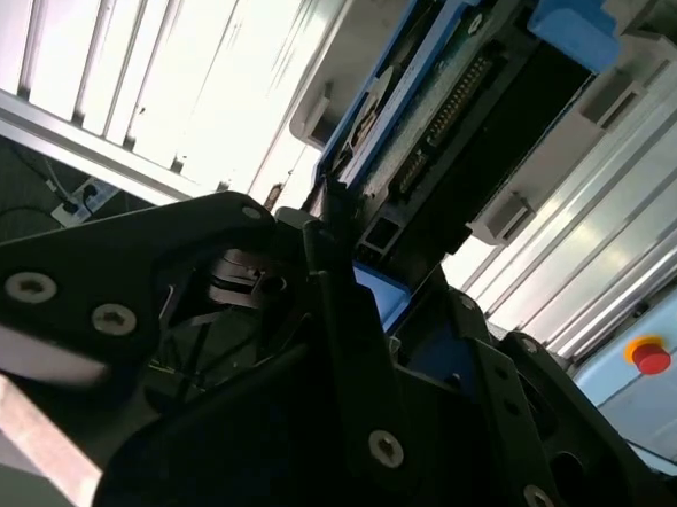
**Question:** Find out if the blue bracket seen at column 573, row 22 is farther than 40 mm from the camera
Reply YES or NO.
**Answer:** YES

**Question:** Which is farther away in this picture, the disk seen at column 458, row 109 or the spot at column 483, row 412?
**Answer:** the disk seen at column 458, row 109

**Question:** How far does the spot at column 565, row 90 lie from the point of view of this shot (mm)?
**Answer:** 102 mm

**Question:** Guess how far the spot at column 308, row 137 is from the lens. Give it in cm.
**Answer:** 31.4 cm

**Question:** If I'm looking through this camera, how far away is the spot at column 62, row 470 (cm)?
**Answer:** 6.1 cm

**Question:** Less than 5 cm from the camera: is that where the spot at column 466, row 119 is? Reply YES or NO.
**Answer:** NO

